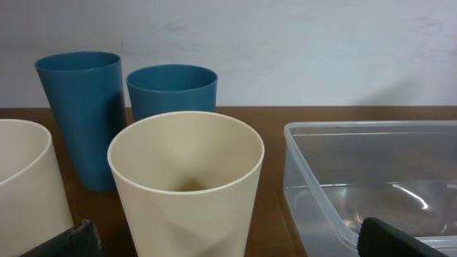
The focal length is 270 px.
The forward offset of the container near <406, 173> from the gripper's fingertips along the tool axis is 10.2 inches.
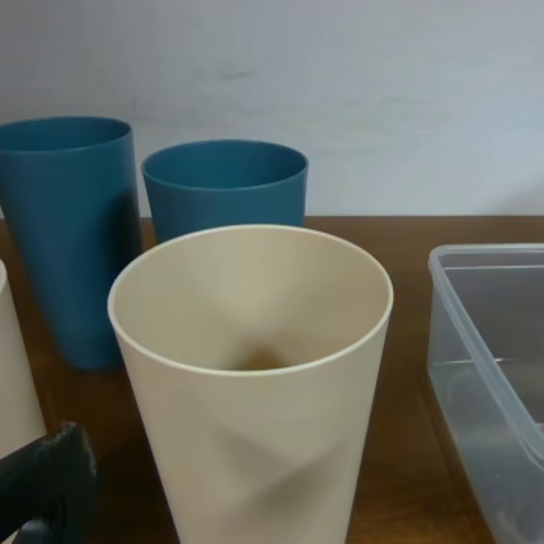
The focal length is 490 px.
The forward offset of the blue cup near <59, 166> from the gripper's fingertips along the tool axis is 8.2 inches.
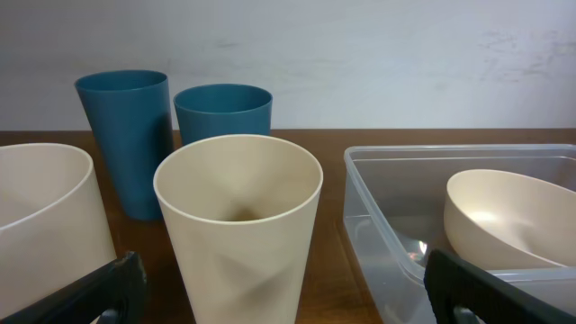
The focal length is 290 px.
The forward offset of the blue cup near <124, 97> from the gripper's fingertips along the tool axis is 8.2 inches.
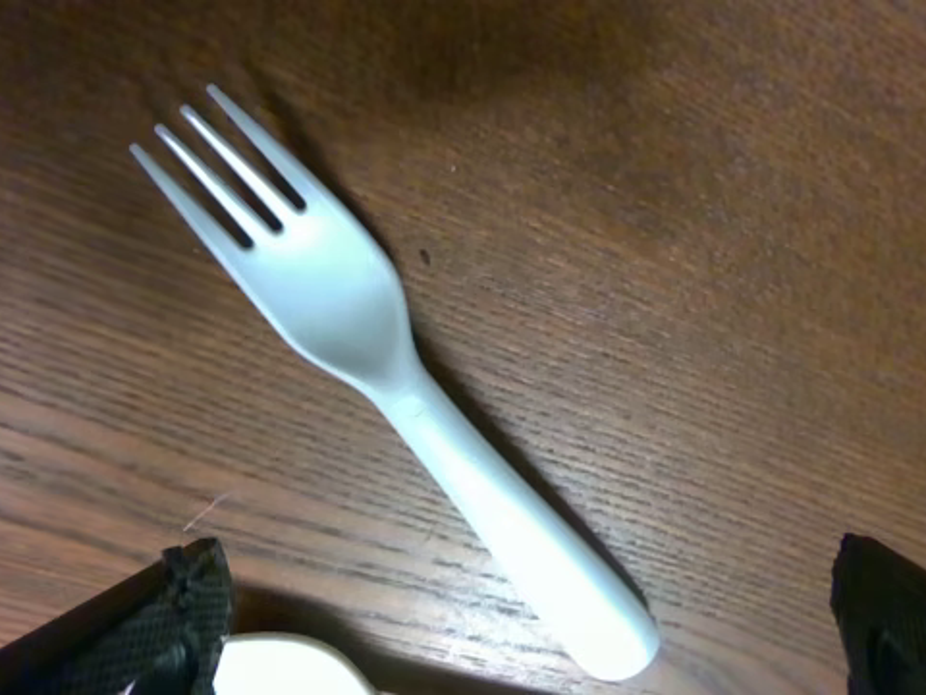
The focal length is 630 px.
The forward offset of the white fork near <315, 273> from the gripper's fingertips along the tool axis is 1.6 inches.
